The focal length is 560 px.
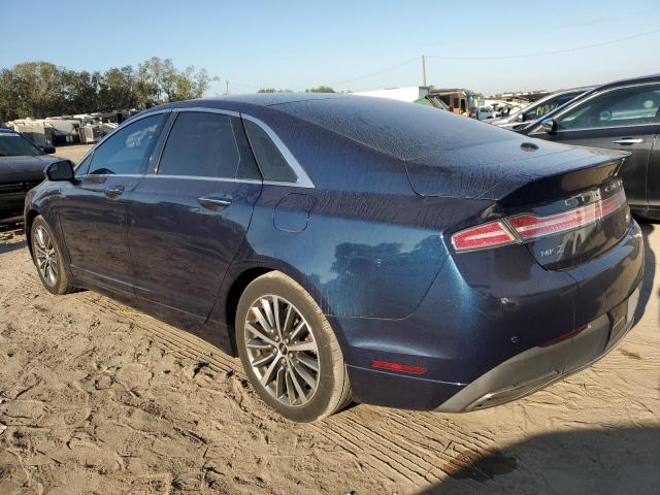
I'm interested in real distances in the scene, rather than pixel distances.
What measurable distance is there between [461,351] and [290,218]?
100cm

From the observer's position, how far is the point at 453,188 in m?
2.23

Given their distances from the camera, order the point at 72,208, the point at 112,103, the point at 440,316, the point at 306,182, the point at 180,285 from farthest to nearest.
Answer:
the point at 112,103 > the point at 72,208 > the point at 180,285 > the point at 306,182 > the point at 440,316

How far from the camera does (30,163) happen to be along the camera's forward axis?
8.36 meters

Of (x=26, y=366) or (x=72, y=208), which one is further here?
(x=72, y=208)

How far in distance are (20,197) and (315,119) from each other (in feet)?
21.6

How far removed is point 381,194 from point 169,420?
1.65m

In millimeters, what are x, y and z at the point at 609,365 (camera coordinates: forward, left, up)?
(3199, -1612, -680)

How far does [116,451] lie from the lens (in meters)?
2.67

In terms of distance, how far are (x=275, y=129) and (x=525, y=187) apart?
1.34 m

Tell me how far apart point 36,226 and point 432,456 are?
4.32 meters

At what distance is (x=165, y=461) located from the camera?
2572 millimetres

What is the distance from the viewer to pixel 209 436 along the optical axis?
2.76 meters

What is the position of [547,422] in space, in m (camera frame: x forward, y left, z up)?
(2.66, -1.04, -0.84)

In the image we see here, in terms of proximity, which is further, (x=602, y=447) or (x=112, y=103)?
(x=112, y=103)

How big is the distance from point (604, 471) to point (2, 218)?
8.11 metres

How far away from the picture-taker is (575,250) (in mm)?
2330

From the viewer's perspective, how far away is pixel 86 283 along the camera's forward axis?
14.4ft

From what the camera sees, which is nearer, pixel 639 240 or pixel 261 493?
pixel 261 493

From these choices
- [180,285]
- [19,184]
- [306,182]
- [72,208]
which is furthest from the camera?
[19,184]

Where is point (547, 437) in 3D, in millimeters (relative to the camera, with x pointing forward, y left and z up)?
(2539, -992, -869)

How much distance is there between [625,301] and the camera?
103 inches

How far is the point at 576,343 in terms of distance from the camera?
7.64 feet
